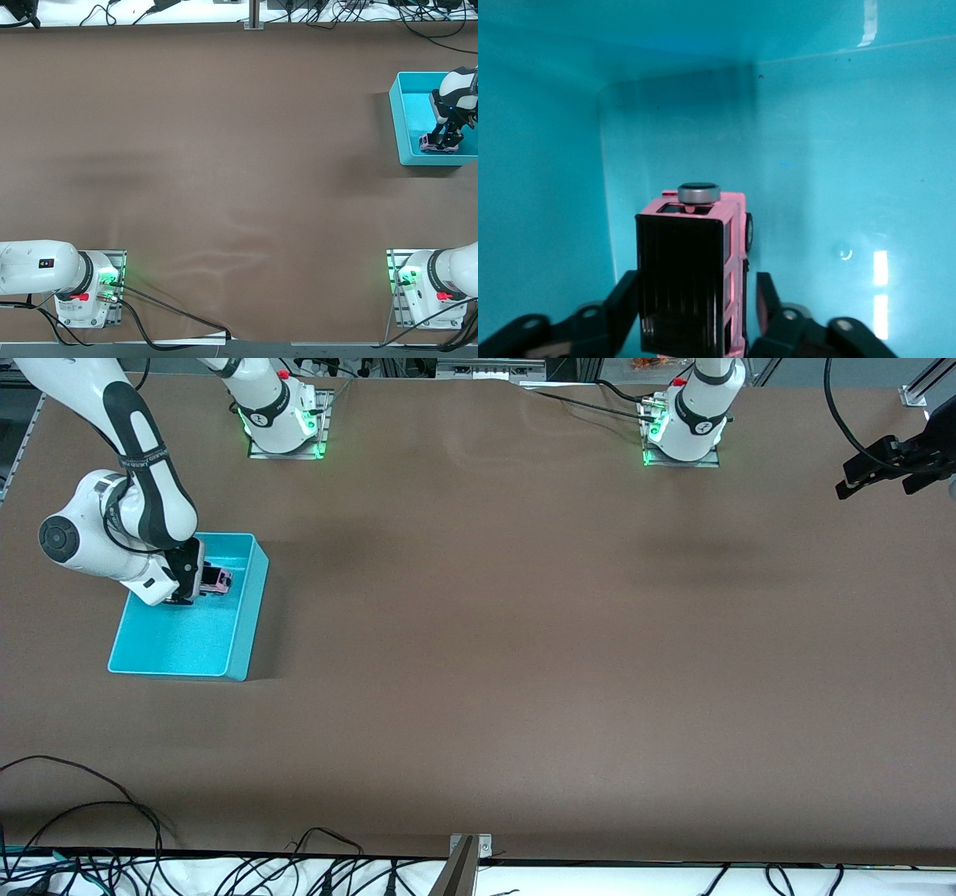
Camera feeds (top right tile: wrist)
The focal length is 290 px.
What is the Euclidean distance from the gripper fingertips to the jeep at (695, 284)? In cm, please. 3.6
